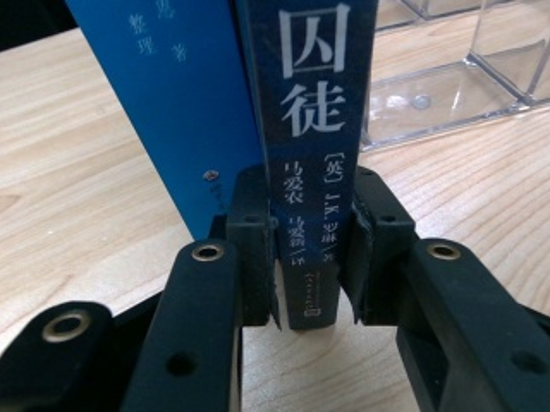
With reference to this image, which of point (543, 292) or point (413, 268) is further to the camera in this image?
point (543, 292)

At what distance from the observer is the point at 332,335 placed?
0.393ft

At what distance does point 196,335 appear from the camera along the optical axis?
0.181ft

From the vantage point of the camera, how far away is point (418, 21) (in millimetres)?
239

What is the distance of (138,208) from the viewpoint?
0.17m

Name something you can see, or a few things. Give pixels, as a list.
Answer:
- clear acrylic divided holder (499, 69)

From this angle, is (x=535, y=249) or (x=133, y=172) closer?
(x=535, y=249)

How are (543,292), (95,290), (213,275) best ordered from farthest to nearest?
(95,290) → (543,292) → (213,275)

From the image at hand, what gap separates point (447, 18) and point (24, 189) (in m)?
0.27

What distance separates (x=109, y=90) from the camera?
235mm

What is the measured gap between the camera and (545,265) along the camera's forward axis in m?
0.12

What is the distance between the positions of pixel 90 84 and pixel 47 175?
3.25 inches

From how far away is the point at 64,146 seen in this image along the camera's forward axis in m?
0.20

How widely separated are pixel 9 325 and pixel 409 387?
0.14m

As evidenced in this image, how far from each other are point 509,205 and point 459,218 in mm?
21

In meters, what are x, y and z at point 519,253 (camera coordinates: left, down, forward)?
(-0.086, 0.017, 0.129)

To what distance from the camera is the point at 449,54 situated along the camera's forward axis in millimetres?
212

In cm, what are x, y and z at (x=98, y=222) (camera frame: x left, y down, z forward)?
(7.7, 0.7, 16.4)
